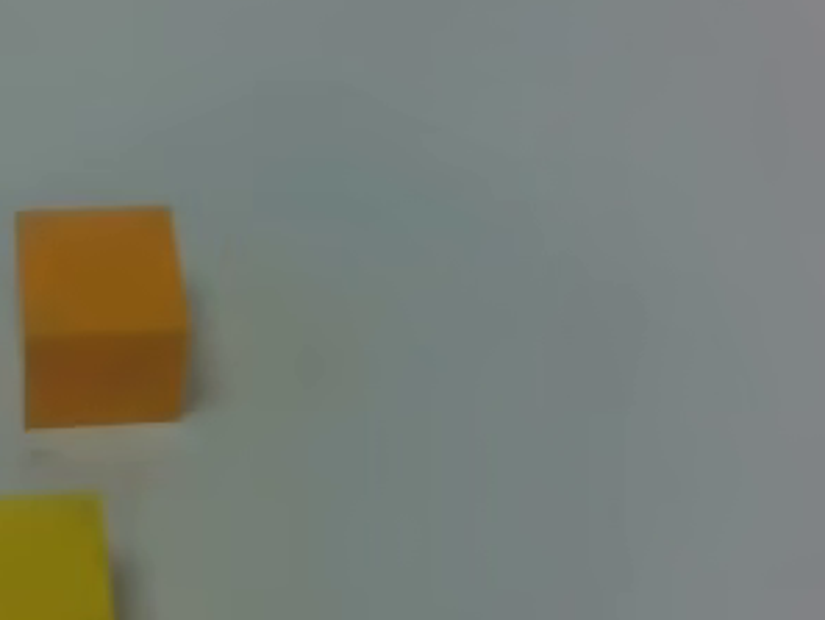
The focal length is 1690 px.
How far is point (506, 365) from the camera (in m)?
0.464
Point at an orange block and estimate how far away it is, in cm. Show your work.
Pixel: (98, 271)
Opposite edges: (98, 208), (110, 422)
Size in pixels = sqrt((110 - 98)^2 + (422 - 208)^2) = 214 px
Actual size ≈ 5.5 cm
Distance from the camera = focal length * actual size / size in pixels = 1690 * 5.5 / 214 = 43.4 cm
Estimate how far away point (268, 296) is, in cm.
47.2
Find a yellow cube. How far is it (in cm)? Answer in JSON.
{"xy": [18, 596], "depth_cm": 36.0}
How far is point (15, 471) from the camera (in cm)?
42.7
